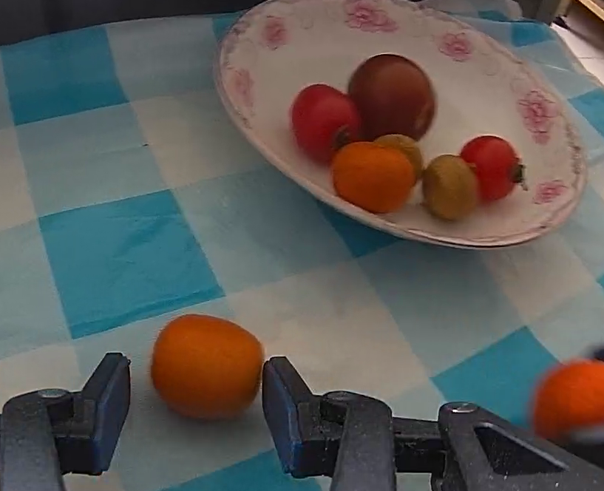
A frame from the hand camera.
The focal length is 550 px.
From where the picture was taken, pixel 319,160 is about 223 mm away.
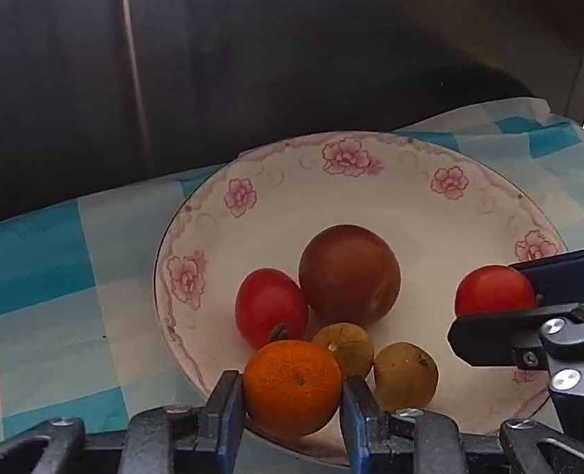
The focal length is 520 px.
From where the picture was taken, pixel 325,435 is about 163 mm away.
